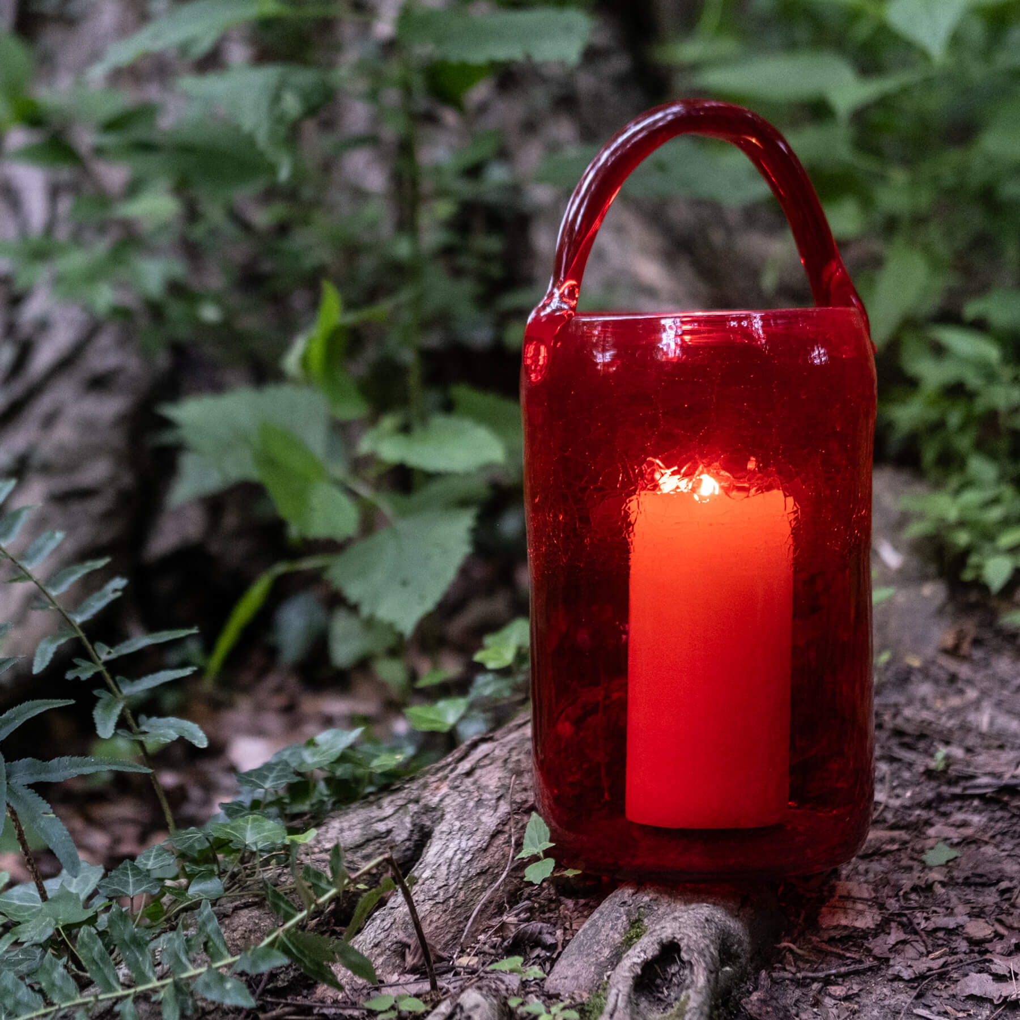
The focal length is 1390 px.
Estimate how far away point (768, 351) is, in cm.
59.5
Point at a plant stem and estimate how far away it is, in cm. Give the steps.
Pixel: (414, 920)
Endpoints: (391, 851), (438, 990)
Size in the image = sqrt((438 - 391)**2 + (990 - 851)**2) = 147 px
Physical size ~ 6.2 cm
Depth = focal length * physical size / size in the image = 1390 * 6.2 / 147 = 58.6 cm
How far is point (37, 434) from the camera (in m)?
1.18
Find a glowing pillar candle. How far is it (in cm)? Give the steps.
Pixel: (708, 658)
Endpoints: (705, 826), (711, 477)
Size in the image = sqrt((711 - 705)**2 + (826 - 477)**2) = 349 px
Physical size ~ 15.2 cm
Depth = focal length * physical size / size in the image = 1390 * 15.2 / 349 = 60.5 cm
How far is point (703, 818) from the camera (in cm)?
60.7
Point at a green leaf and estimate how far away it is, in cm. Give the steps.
Pixel: (497, 35)
Endpoints: (397, 30), (586, 37)
Size in the image = sqrt((586 - 397)**2 + (37 - 30)**2) = 189 px
Physical size ~ 12.7 cm
Depth = focal length * physical size / size in the image = 1390 * 12.7 / 189 = 93.4 cm
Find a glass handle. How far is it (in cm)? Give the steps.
Pixel: (647, 142)
Endpoints: (565, 212), (813, 191)
Size in the image = sqrt((813 - 565)**2 + (212 - 191)**2) = 249 px
Physical size ~ 11.3 cm
Depth = focal length * physical size / size in the image = 1390 * 11.3 / 249 = 63.1 cm
